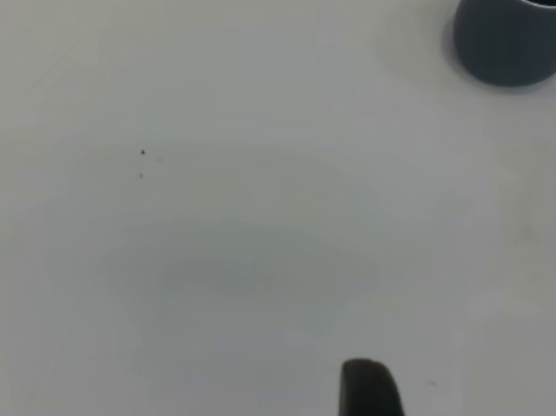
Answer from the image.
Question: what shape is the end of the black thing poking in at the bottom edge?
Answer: rounded

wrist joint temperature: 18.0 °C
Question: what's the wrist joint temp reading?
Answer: The wrist joint is reading 18.0 °C.

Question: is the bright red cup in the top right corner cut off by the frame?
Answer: It's cut off by the frame, but it's dark grey, not bright red.

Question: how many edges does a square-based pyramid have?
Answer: A square-based pyramid has eight edges.

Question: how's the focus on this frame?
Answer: a bit soft

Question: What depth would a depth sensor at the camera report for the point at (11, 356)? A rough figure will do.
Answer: 45 centimeters

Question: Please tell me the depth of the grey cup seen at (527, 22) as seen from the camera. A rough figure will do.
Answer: 51 centimeters

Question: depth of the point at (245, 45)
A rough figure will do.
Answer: 58 centimeters

